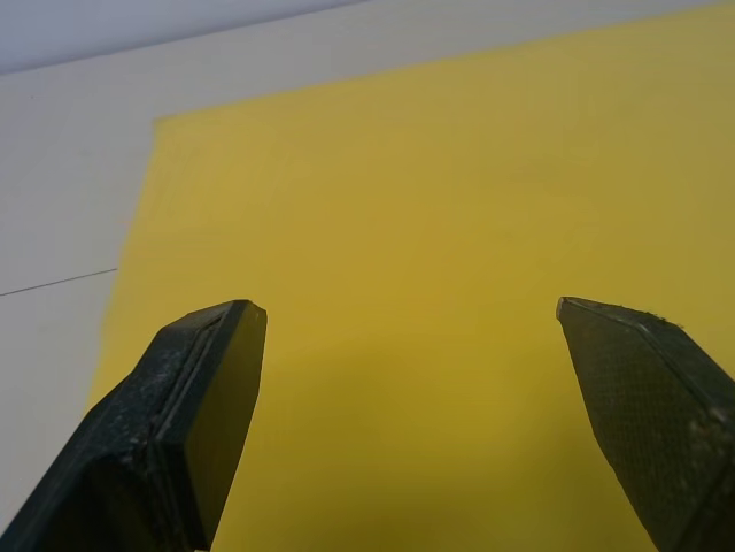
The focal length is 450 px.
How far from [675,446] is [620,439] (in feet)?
0.045

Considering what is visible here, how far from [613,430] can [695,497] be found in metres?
0.018

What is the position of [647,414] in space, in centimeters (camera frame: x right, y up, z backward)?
(4.2, -2.1, -6.9)

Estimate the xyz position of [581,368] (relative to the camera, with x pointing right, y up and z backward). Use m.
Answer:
(0.041, -0.018, -0.088)

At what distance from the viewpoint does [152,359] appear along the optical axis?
0.067 m

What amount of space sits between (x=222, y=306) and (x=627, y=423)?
2.84 inches

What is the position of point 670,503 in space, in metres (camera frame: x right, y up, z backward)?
(0.043, -0.032, -0.064)

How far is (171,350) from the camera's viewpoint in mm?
69

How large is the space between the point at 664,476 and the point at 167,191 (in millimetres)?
213

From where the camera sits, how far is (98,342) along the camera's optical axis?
16.6 cm

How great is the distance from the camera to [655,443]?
67 millimetres

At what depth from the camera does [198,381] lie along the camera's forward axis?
6.3 cm

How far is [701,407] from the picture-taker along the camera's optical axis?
59 millimetres

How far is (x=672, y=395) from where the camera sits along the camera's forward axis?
0.063 m

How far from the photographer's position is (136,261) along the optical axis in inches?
7.74

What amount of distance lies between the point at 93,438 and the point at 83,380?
118mm

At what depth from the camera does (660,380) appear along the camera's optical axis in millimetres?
66

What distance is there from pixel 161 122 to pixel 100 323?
0.186 metres
